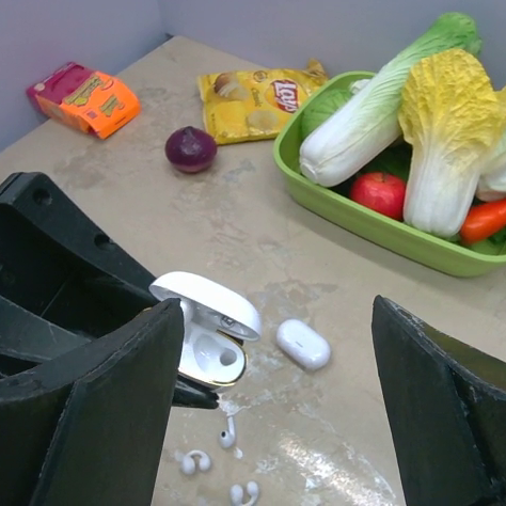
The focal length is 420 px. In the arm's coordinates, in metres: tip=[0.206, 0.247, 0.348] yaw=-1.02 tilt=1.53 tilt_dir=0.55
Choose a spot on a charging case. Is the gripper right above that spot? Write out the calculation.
Charging case: pixel (221, 319)
Going straight down, the gripper lands at: (279, 478)
Error right in the image ≈ -0.024 m
Error up in the image ≈ 0.014 m
Image right, in the arm's axes = (cos(yaw), sin(yaw)) = (cos(-1.02), sin(-1.02)) = (0.523, -0.852)
Image up, in the arm's axes = (-sin(yaw), cos(yaw)) = (0.852, 0.523)
Move = error right × image right + error up × image up = -0.024 × (0.523, -0.852) + 0.014 × (0.852, 0.523) = (-0.001, 0.028) m
Target = tip + move = (0.206, 0.247) + (-0.001, 0.028) = (0.205, 0.275) m
Length of the move = √((-0.001)² + 0.028²) = 0.028 m
Lined up (within 0.02 m)? 0.028 ≥ 0.02, so no
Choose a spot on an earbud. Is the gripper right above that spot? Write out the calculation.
Earbud: pixel (188, 465)
Going straight down, the gripper lands at: (279, 478)
Error right in the image ≈ -0.088 m
Error up in the image ≈ 0.009 m
Image right, in the arm's axes = (cos(yaw), sin(yaw)) = (cos(-1.02), sin(-1.02)) = (0.523, -0.852)
Image up, in the arm's axes = (-sin(yaw), cos(yaw)) = (0.852, 0.523)
Move = error right × image right + error up × image up = -0.088 × (0.523, -0.852) + 0.009 × (0.852, 0.523) = (-0.038, 0.080) m
Target = tip + move = (0.206, 0.247) + (-0.038, 0.080) = (0.168, 0.327) m
Length of the move = √((-0.038)² + 0.080²) = 0.089 m
Lined up (within 0.02 m)? 0.089 ≥ 0.02, so no
